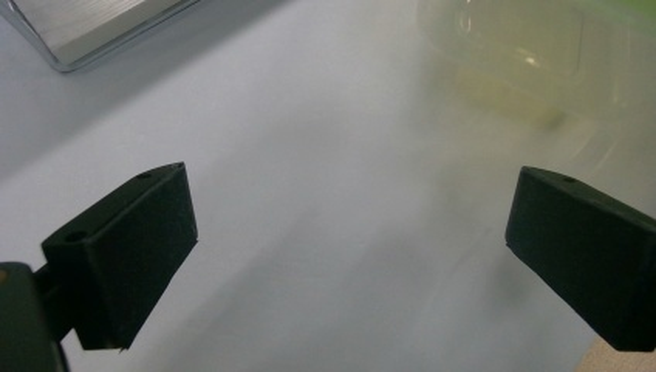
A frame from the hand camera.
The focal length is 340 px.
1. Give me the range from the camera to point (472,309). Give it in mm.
Roughly 116 millimetres.
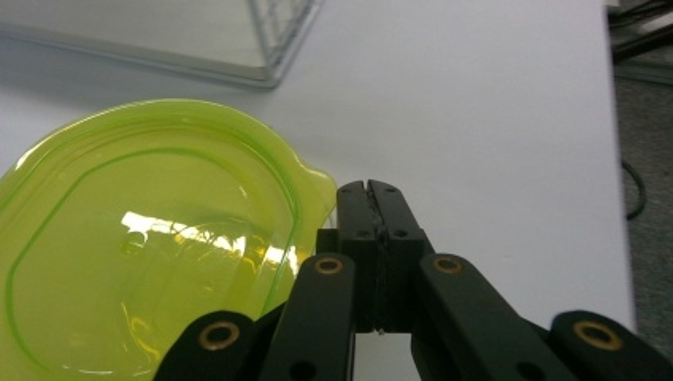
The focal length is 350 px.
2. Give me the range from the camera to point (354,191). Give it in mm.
Roughly 113 millimetres.
